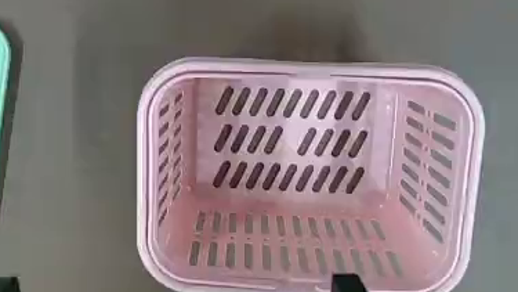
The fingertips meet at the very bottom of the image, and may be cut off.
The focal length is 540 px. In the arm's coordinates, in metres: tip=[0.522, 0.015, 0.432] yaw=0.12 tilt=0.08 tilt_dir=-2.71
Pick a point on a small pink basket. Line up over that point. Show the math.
Small pink basket: at (289, 175)
Where the gripper would land: (233, 86)
Offset right in the picture: about 0.061 m
Offset up in the picture: about -0.099 m
Picture right, in the arm's axes = (cos(yaw), sin(yaw)) = (cos(0.12), sin(0.12)) = (0.993, 0.120)
Picture up, in the arm's axes = (-sin(yaw), cos(yaw)) = (-0.120, 0.993)
Move = offset right * picture right + offset up * picture up = 0.061 * (0.993, 0.120) + (-0.099) * (-0.120, 0.993) = (0.072, -0.091) m
New position = tip + move = (0.522, 0.015) + (0.072, -0.091) = (0.594, -0.076) m
Length of the move = sqrt(0.072^2 + (-0.091)^2) = 0.116 m
Lined up to begin with (within 0.02 m)? 0.116 >= 0.02, so no
